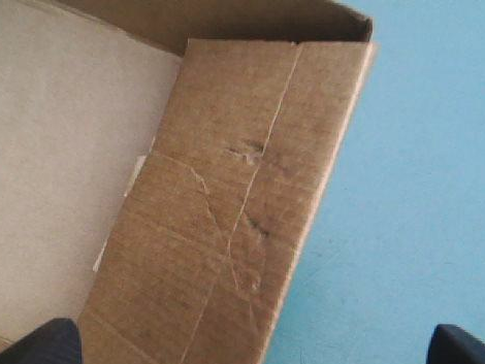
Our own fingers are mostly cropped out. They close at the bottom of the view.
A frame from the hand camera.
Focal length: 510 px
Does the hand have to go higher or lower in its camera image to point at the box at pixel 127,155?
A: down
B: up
B: up
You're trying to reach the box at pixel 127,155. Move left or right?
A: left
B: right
A: left
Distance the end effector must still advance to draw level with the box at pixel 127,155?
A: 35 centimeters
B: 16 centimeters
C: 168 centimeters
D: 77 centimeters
B: 16 centimeters
